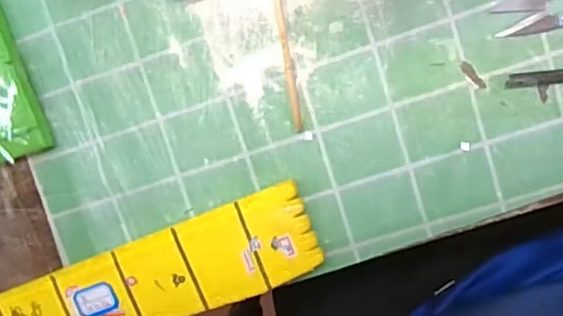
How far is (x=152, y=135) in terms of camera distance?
0.37 m

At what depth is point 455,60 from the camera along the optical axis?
33.4cm

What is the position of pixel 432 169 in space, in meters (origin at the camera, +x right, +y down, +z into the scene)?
(0.094, 0.007, 0.341)

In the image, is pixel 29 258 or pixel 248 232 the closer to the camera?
pixel 248 232

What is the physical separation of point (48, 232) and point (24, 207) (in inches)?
0.97

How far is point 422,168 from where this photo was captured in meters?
0.34

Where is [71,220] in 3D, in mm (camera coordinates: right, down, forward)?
(-144, 43, 387)

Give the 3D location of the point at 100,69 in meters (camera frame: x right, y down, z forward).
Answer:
(-0.117, -0.057, 0.372)

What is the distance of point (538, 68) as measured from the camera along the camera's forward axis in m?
0.33

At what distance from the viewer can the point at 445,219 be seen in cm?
34.3

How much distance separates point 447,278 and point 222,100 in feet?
0.73

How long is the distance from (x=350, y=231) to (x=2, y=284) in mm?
251

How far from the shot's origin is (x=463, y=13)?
33.2 cm

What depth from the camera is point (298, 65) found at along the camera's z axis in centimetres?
35.0

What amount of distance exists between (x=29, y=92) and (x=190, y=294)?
17.0 cm

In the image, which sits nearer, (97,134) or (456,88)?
(456,88)

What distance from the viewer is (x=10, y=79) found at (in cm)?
37.1

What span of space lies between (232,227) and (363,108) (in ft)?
0.36

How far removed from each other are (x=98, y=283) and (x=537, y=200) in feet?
0.95

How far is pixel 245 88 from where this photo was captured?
357 mm
